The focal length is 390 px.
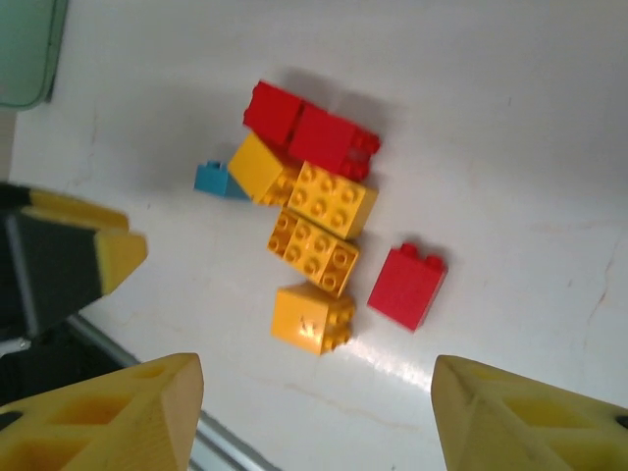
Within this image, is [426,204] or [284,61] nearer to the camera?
[426,204]

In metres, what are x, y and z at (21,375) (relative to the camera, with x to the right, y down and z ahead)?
(-0.278, 0.134, 0.365)

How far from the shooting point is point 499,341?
0.203m

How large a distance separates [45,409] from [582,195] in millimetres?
217

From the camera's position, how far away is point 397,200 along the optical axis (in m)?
0.233

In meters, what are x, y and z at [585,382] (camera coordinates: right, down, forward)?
(0.131, 0.071, 0.183)

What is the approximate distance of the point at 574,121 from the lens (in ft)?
0.607

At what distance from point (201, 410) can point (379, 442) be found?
0.540 ft

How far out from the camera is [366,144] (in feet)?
0.724

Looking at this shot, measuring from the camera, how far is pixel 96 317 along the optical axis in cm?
41.6

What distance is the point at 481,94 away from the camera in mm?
207

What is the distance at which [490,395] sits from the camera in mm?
70

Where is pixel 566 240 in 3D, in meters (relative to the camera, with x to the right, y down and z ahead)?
(0.125, 0.003, 0.187)

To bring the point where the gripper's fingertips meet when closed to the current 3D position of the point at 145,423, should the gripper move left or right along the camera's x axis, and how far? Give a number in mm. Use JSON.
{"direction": "left", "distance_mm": 30}

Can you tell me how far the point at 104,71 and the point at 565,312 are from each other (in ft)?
1.499

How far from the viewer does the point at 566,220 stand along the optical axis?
0.187 m

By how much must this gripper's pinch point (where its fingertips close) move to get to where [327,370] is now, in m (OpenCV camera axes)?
(0.009, 0.058, 0.166)

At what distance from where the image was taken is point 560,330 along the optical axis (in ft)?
0.619

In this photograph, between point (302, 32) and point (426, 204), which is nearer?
point (426, 204)

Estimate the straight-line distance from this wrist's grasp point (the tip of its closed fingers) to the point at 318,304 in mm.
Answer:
133

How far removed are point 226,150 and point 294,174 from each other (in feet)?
0.288

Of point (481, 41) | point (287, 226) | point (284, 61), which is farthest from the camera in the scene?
point (284, 61)

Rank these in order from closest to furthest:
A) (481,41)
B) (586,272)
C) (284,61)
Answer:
(586,272), (481,41), (284,61)

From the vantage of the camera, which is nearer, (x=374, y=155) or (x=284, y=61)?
(x=374, y=155)

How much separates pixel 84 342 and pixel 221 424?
202 mm

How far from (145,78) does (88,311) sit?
0.845 feet

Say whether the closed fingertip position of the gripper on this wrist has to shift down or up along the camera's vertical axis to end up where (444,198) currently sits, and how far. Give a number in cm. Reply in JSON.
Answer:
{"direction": "up", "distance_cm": 5.4}
